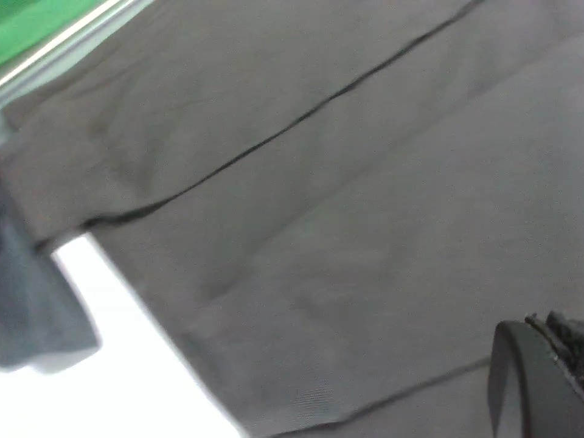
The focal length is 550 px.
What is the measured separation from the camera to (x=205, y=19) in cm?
40.9

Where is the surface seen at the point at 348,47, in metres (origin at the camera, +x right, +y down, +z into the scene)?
(0.040, -0.120, 0.386)

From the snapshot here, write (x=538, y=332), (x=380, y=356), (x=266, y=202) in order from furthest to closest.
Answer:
(x=266, y=202) > (x=380, y=356) > (x=538, y=332)

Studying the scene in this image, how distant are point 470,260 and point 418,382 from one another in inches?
3.10

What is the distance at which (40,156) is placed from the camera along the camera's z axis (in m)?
0.386

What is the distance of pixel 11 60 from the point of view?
16.47 inches

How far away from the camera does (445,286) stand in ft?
1.051

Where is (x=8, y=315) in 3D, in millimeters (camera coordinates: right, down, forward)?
(-167, 57, 337)

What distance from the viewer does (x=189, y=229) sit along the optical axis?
0.355 meters

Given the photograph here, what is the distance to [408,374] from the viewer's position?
30.7cm

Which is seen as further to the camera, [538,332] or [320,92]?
[320,92]

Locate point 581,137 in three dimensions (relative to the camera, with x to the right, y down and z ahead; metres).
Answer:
(0.184, -0.052, 0.340)

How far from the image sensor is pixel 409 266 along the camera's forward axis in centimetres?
32.7

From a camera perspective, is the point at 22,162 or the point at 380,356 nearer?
the point at 380,356

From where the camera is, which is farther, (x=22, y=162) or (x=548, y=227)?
(x=22, y=162)

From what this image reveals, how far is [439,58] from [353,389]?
22.8 centimetres

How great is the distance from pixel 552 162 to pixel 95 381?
1.009 ft

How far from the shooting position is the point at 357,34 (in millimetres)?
389

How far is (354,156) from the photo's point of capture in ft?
1.173

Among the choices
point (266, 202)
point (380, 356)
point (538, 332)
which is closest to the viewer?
point (538, 332)

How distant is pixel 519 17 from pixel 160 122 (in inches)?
10.18

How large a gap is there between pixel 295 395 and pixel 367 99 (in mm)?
197

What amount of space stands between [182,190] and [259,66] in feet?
0.342
